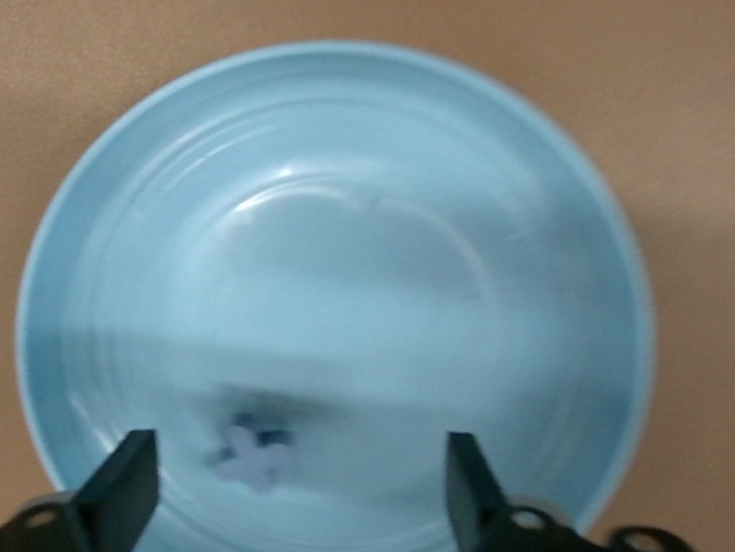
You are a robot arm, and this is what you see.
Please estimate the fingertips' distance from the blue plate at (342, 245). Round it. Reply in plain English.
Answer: Roughly 7 cm.
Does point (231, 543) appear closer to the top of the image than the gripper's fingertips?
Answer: No.
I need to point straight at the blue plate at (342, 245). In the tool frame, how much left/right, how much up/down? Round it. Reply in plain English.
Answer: You'd move 1 cm to the right and 6 cm up.
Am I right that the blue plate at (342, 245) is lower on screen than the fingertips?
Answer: No.
